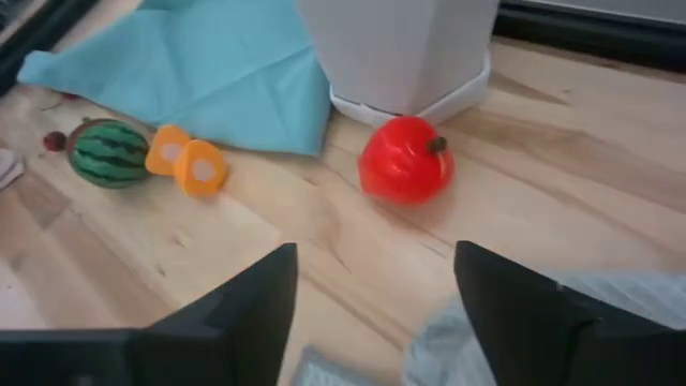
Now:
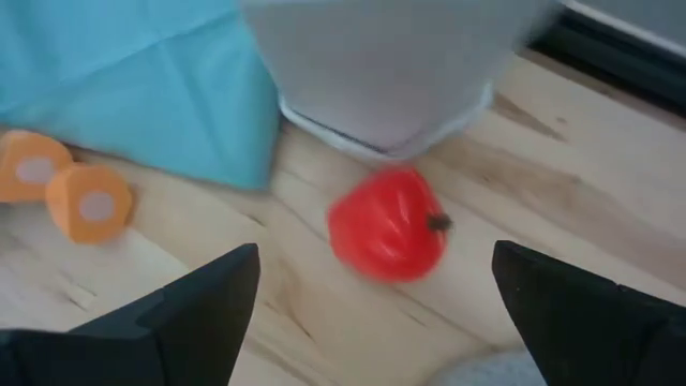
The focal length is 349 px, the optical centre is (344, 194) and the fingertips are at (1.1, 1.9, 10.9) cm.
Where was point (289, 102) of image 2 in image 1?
[335, 90]
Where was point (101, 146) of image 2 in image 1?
[213, 136]
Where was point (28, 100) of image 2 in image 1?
[173, 112]
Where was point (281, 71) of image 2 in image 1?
[330, 61]
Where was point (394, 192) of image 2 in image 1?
[401, 128]
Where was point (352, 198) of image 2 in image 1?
[371, 142]
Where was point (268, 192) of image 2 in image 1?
[320, 161]
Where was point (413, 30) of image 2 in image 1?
out of view
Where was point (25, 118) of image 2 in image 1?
[170, 122]
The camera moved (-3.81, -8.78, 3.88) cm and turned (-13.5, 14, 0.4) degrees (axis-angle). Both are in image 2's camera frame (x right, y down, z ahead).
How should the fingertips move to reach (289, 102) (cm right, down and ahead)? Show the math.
In image 1: (335, 90)
Lens distortion: small
Corrected for the turn = (335, 90) rotated by (13.5, -14, -0.4) degrees = (240, -15)
Parallax in y = -15 − 102 = -117 px
Pixels from centre = -15 − 194 = -209 px
Depth = (focal length × move down − pixels from centre × move ahead) ÷ parallax = (349 × (-8.78) − (-209) × 3.88) ÷ (-117) = (-3064.22 − (-810.92)) ÷ (-117) = -2253.3 ÷ (-117) = 19.3 cm
Right of the camera = (x − centre x) × depth ÷ focal length = (289 − 344) × 19.3 ÷ 349 = -3.0 cm
Down from the camera = (y − centre y) × depth ÷ focal length = (102 − 194) × 19.3 ÷ 349 = -5.1 cm
From the fingertips = (right, down, depth) − fingertips = (-3.0, -5.1, 19.3) − (1.1, 1.9, 10.9) = (-4.1, -7.0, 8.4) cm
Between the fingers? no
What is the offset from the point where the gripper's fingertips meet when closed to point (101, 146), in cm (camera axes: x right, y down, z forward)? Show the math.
In image 1: (213, 136)
Lens distortion: small
Corrected for the turn = (213, 136) rotated by (13.5, -14, -0.4) degrees = (86, 32)
Parallax in y = 32 − 146 = -114 px
Pixels from centre = 32 − 194 = -162 px
Depth = (focal length × move down − pixels from centre × move ahead) ÷ parallax = (349 × (-8.78) − (-162) × 3.88) ÷ (-114) = (-3064.22 − (-628.56)) ÷ (-114) = -2435.66 ÷ (-114) = 21.4 cm
Right of the camera ≈ -15.1 cm
Down from the camera ≈ -3.0 cm
From the fingertips = (right, down, depth) − fingertips = (-15.1, -3.0, 21.4) − (1.1, 1.9, 10.9) = (-16.2, -4.9, 10.5) cm
Between the fingers? no
